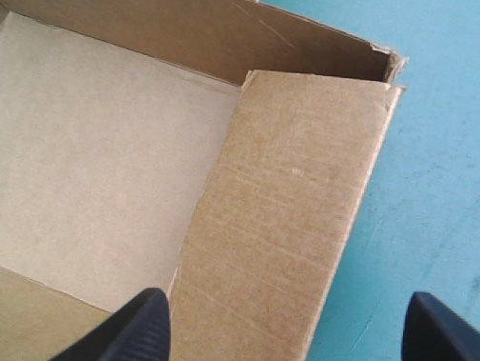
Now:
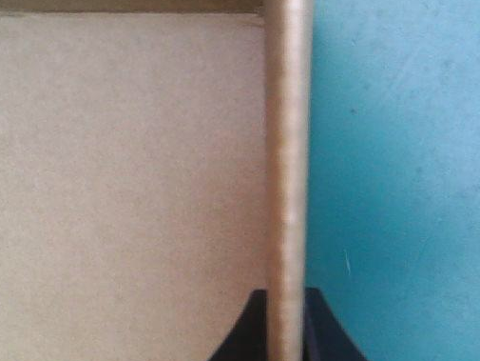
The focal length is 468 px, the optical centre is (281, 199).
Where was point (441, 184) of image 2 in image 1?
[382, 201]
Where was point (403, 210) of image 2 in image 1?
[362, 214]
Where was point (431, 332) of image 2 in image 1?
[377, 284]
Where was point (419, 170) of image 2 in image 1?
[371, 193]
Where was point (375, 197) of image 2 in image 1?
hidden
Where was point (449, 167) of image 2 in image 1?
[385, 192]
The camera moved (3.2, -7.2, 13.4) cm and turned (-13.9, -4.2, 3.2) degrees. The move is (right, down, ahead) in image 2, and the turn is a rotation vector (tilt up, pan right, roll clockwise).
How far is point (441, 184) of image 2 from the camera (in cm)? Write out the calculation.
In image 1: (382, 201)
Lens distortion: small
Corrected for the turn = (382, 201) rotated by (13.9, 4.2, -3.2) degrees = (419, 77)
Disparity in y = 77 - 184 = -107 px
Pixels from centre = 77 - 199 = -122 px
Depth = (focal length × move down - pixels from centre × move ahead) / disparity = (468 × (-7.2) - (-122) × 13.4) / (-107) = (-3369.6 - (-1634.8)) / (-107) = -1734.8 / (-107) = 16.2 cm
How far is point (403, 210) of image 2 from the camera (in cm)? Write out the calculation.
In image 1: (362, 214)
Lens distortion: small
Corrected for the turn = (362, 214) rotated by (13.9, 4.2, -3.2) degrees = (398, 93)
Disparity in y = 93 - 210 = -117 px
Pixels from centre = 93 - 199 = -106 px
Depth = (focal length × move down - pixels from centre × move ahead) / disparity = (468 × (-7.2) - (-106) × 13.4) / (-117) = (-3369.6 - (-1420.4)) / (-117) = -1949.2 / (-117) = 16.7 cm
